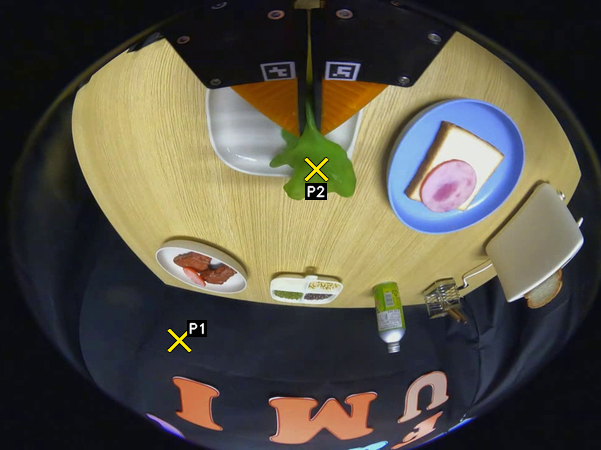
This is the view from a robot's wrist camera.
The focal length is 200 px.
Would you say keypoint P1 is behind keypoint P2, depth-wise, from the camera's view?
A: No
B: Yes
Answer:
B: Yes
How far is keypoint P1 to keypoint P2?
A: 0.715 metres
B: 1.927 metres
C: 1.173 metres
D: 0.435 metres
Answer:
A: 0.715 metres
